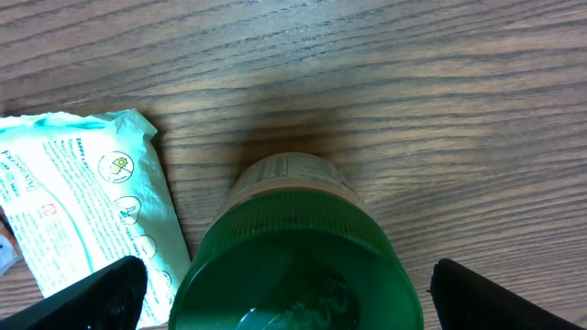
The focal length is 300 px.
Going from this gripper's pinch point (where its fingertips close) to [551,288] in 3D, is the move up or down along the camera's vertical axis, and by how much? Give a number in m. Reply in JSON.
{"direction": "down", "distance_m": 0.036}

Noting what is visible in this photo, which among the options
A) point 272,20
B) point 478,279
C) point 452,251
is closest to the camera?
point 478,279

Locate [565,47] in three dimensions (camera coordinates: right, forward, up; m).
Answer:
(0.129, 0.138, 0.055)

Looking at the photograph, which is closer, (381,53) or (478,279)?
(478,279)

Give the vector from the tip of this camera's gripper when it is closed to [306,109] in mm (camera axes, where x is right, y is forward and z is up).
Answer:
(8, 50, 61)

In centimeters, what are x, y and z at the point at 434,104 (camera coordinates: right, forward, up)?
(7.0, 14.4, 2.9)

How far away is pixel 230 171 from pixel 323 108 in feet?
0.18

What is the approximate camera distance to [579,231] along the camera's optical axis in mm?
160

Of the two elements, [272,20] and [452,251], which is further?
[452,251]

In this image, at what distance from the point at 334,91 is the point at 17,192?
0.15 metres

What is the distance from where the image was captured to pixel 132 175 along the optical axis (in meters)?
0.12

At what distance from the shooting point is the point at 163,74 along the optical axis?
0.14 meters

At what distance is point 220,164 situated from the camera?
0.15 m

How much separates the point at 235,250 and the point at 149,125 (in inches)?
3.48

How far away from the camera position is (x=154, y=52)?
0.14 m

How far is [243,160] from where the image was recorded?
0.495 ft

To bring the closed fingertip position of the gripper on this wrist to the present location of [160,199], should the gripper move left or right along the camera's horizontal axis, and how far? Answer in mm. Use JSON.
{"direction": "left", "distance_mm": 61}

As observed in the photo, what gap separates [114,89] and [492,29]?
180 mm

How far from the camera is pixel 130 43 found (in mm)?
137

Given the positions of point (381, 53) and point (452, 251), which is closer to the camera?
point (381, 53)

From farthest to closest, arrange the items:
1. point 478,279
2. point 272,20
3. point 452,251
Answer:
point 452,251, point 272,20, point 478,279

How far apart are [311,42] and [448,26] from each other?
0.210ft

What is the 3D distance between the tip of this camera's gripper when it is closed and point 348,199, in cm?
3.0

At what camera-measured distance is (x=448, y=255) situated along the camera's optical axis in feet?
0.54

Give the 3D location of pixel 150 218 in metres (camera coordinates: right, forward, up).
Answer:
(-0.064, 0.134, -0.025)

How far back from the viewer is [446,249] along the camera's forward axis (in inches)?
6.41

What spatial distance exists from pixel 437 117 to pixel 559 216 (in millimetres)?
89
